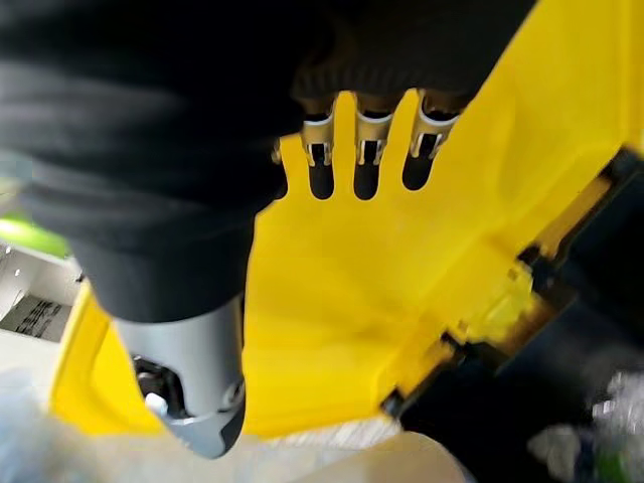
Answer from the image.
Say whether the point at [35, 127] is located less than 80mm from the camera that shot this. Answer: yes
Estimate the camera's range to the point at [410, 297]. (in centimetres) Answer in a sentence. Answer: The range from the camera to the point at [410, 297] is 29.2cm.
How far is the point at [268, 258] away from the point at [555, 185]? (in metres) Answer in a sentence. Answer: As the crow flies, the point at [268, 258] to the point at [555, 185] is 0.241m.
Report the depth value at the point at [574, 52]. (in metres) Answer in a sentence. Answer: From the lens, the point at [574, 52] is about 0.202m away.
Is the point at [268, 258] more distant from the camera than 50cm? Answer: no
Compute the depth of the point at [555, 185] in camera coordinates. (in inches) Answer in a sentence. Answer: The point at [555, 185] lies at roughly 10.3in from the camera.
